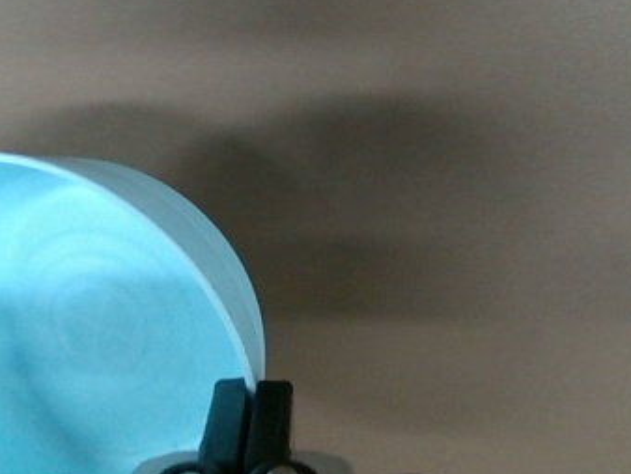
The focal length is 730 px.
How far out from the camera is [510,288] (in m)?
0.230

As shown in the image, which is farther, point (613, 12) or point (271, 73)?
point (271, 73)

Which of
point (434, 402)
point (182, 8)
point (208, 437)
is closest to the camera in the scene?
point (208, 437)

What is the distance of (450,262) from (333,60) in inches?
2.88

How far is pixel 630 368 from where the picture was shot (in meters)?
0.234

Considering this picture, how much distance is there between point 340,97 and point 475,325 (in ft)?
0.280

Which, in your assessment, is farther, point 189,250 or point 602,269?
point 602,269

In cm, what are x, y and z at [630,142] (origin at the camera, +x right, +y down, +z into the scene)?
(8.9, -2.7, 20.5)

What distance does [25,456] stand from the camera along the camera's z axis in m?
0.217

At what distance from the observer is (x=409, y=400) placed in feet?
0.834

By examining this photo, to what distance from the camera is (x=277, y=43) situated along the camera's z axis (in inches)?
8.39

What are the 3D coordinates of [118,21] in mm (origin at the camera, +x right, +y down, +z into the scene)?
(-62, -68, 221)

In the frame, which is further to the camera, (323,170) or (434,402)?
(434,402)

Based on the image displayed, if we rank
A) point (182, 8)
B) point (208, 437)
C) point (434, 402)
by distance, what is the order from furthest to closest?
1. point (434, 402)
2. point (182, 8)
3. point (208, 437)

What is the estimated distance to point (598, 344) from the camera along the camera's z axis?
0.762 feet

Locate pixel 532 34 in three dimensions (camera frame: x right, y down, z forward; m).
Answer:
(0.061, -0.057, 0.197)

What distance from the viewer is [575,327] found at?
9.10 inches

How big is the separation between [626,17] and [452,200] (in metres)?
0.071

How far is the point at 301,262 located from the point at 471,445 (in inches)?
3.42

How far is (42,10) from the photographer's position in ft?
0.737

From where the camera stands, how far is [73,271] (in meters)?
0.216

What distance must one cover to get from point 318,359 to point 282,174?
6.7 cm
